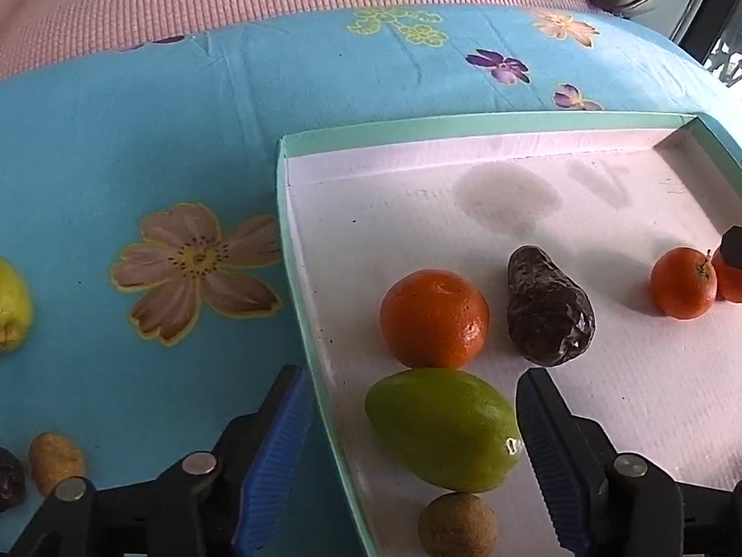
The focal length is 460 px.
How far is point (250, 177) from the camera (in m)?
0.217
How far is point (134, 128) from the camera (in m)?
0.222
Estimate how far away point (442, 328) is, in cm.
15.0
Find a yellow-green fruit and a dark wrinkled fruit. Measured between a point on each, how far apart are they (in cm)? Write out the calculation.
Yellow-green fruit: pixel (449, 427), depth ≈ 12.7 cm
Dark wrinkled fruit: pixel (549, 312), depth ≈ 16.2 cm
Offset across the image ≈ 4.9 cm
Depth offset = 16.2 − 12.7 = 3.5 cm
Distance = √(offset across the image² + depth offset²) = √(4.9² + 3.5²) = 6.0 cm
